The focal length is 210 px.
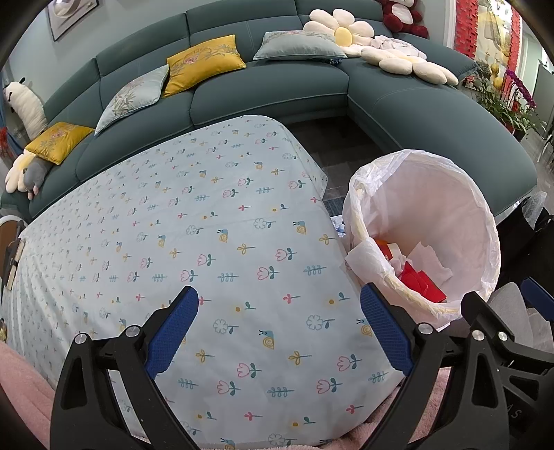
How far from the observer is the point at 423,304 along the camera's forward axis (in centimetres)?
15.9

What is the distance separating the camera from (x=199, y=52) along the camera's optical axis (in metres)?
0.776

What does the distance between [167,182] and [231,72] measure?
0.766 metres

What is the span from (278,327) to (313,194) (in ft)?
0.577

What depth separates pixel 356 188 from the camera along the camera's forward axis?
0.246 meters

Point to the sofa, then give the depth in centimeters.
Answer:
(277, 83), 72.8 centimeters

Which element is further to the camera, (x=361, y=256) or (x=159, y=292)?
(x=159, y=292)

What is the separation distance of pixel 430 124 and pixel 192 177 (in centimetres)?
63.6

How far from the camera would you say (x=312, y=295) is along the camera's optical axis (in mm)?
209

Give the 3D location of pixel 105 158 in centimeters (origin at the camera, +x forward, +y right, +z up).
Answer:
(70.4, -78.7, 30.8)

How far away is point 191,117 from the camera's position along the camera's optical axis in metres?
0.736

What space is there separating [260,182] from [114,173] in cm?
40.9

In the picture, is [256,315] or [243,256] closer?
[256,315]

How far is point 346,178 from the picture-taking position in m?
0.902

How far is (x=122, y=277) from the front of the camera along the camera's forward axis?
0.245 meters

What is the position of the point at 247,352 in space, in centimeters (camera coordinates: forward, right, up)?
(18.3, -3.0, -12.6)

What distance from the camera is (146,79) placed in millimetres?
760

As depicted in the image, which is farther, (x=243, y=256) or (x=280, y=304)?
(x=243, y=256)

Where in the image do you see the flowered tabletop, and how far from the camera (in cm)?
(222, 222), 27.8 cm
